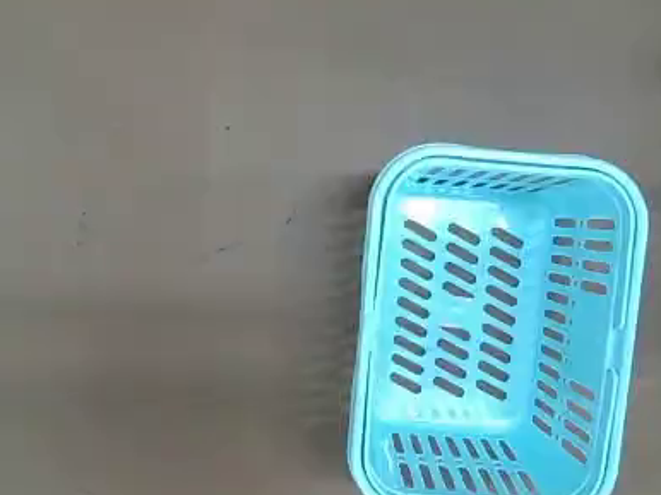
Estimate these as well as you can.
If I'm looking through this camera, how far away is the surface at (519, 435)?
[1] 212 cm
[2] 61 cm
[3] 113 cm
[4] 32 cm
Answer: [2] 61 cm
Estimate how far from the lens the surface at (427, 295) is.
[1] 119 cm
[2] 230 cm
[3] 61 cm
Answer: [3] 61 cm
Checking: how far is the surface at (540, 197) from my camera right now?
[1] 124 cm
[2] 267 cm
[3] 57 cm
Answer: [3] 57 cm
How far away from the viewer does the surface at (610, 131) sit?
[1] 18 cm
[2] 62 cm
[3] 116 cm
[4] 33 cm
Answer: [2] 62 cm
